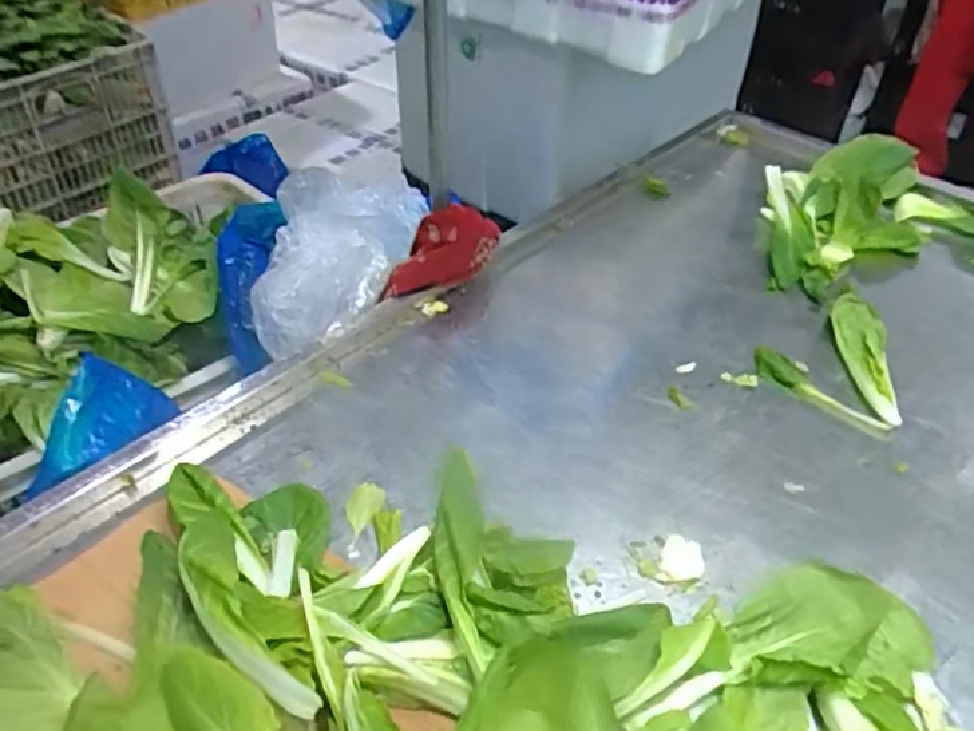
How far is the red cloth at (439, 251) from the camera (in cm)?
78.5
